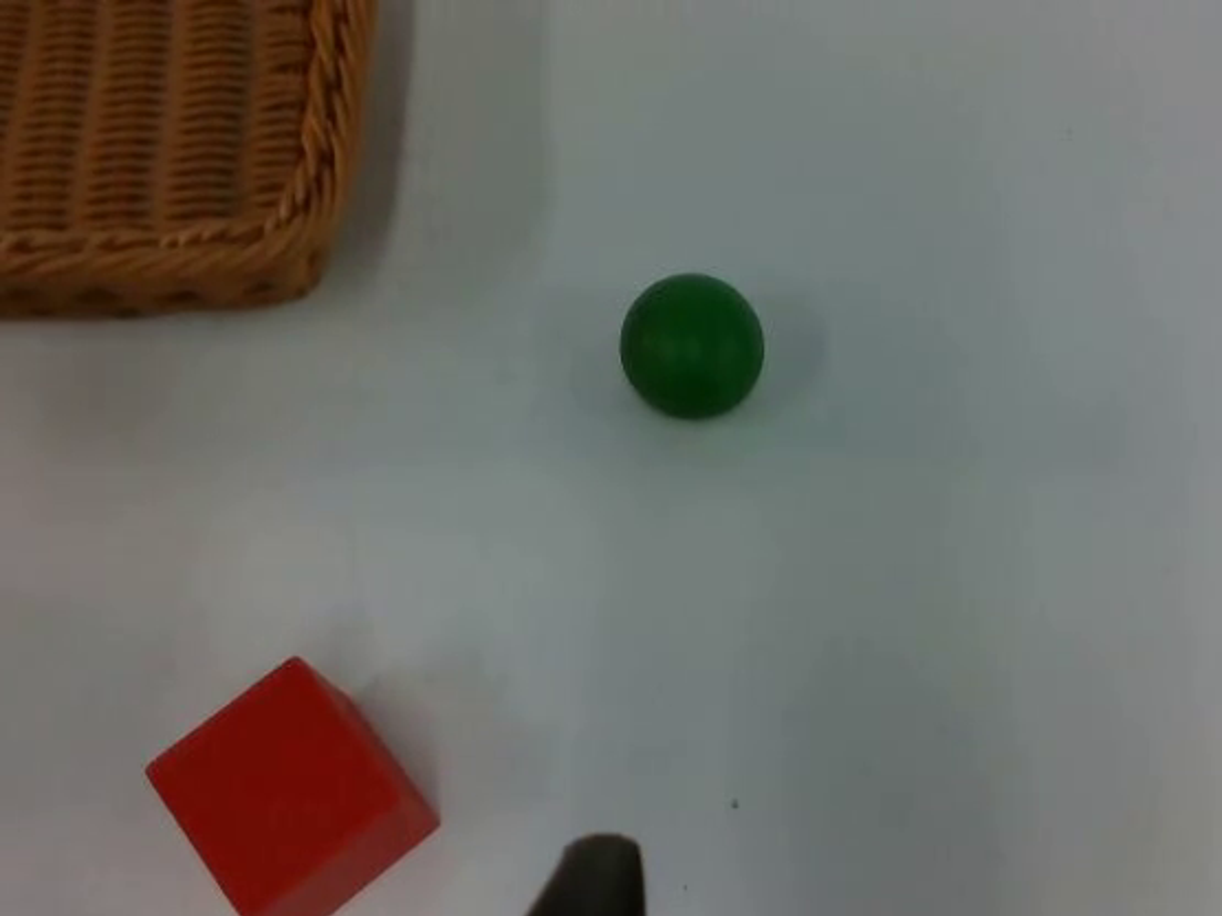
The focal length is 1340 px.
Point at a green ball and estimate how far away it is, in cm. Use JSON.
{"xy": [692, 344], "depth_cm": 39.6}
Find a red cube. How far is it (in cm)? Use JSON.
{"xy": [293, 791], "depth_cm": 34.1}
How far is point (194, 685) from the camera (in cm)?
40.0
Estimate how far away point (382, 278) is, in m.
0.448
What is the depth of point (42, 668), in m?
0.403
